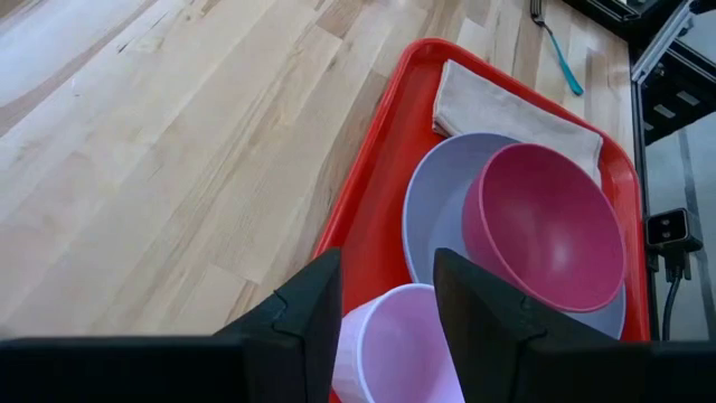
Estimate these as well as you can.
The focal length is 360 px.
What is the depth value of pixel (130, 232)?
~275 millimetres
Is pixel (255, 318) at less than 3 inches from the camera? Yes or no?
yes
